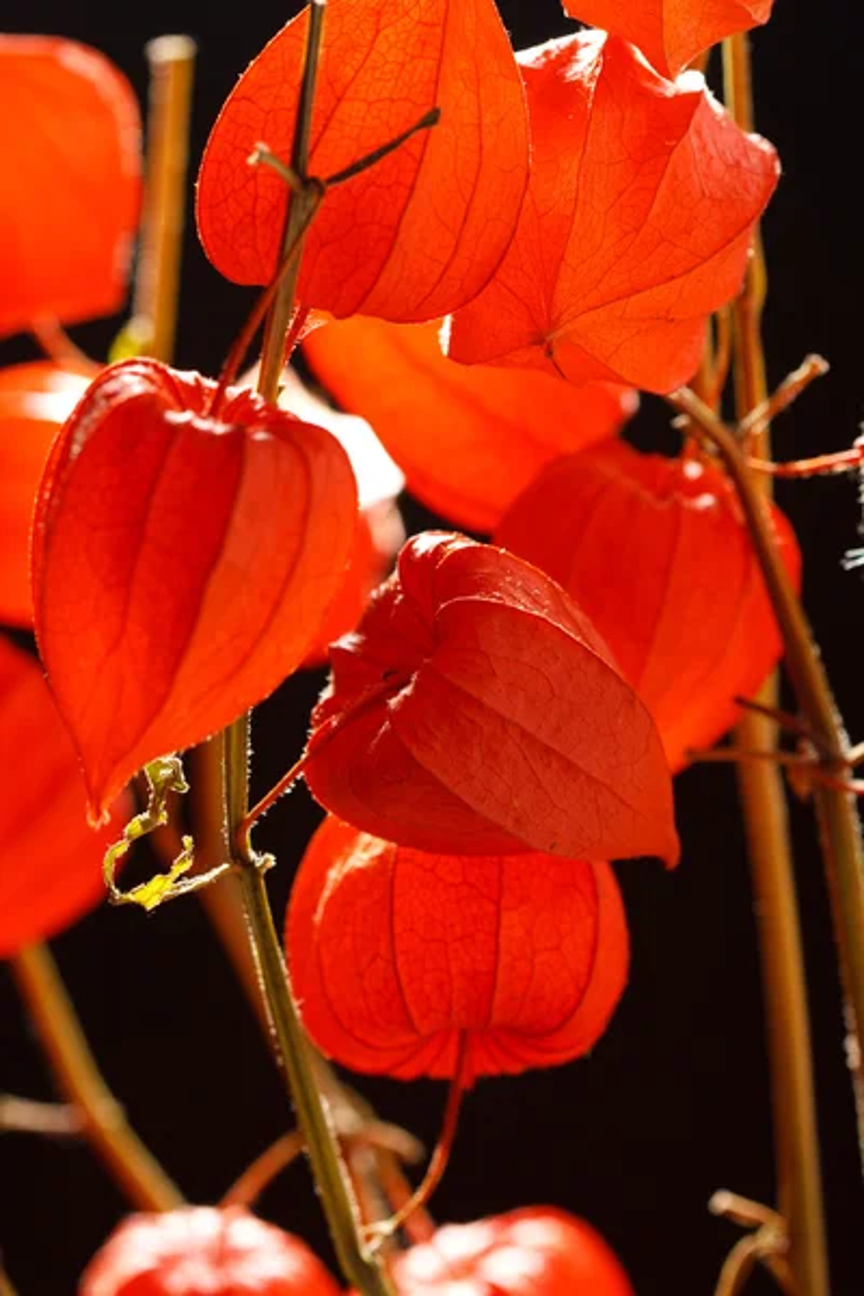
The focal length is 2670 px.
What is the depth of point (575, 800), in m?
0.315
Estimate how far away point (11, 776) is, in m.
0.459
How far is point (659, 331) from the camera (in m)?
0.332
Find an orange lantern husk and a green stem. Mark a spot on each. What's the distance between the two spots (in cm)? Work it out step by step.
Orange lantern husk: at (454, 955), depth ≈ 34.1 cm
Green stem: at (309, 1096), depth ≈ 32.1 cm
Difference across the image ≈ 2.3 cm
Depth difference = 34.1 - 32.1 = 2.0 cm
Distance = √(difference across the image² + depth difference²) = √(2.3² + 2.0²) = 3.0 cm
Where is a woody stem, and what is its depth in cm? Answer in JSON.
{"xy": [165, 197], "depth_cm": 47.3}
